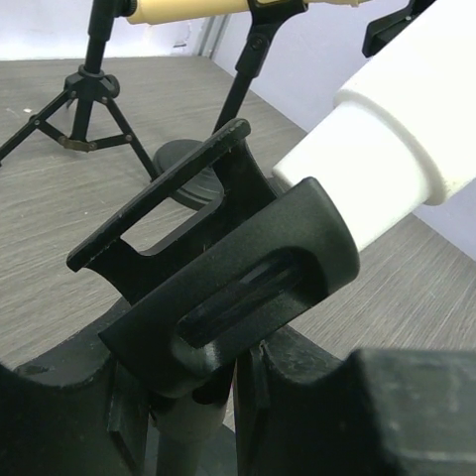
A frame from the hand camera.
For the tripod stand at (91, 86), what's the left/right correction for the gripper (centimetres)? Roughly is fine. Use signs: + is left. +9
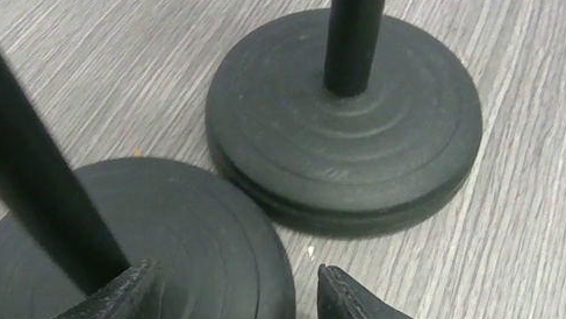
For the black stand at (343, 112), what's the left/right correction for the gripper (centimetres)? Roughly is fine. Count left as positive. -4
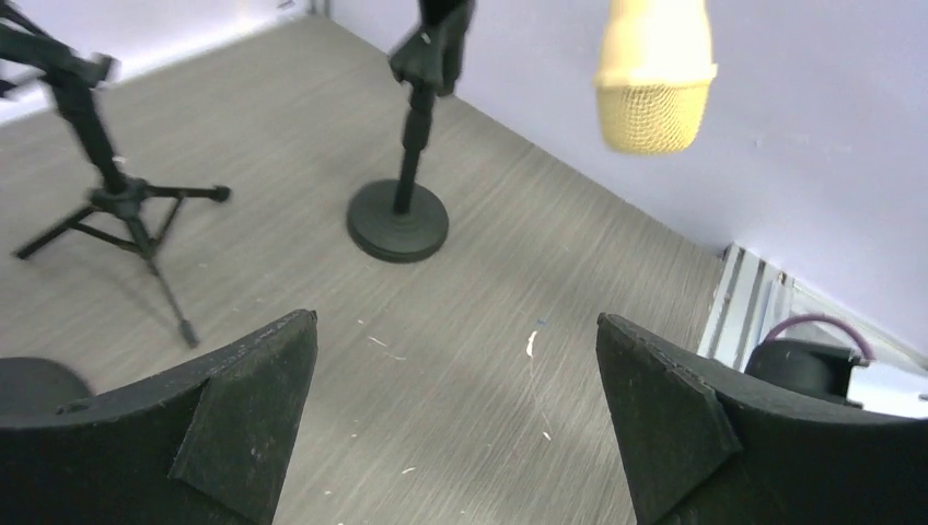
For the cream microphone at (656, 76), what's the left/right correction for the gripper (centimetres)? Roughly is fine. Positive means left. -8
